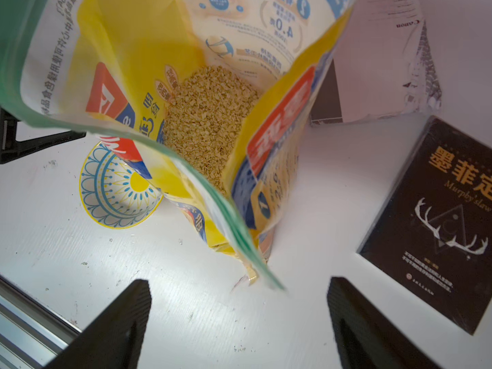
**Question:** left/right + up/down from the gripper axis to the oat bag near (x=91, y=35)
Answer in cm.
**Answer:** 8.9 cm to the left, 8.9 cm up

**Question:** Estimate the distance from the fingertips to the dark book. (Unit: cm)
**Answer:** about 34.3 cm

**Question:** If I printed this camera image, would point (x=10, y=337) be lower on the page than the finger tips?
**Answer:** yes

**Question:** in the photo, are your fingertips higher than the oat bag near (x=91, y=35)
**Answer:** no

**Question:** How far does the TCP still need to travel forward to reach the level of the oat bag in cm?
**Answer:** about 9.3 cm

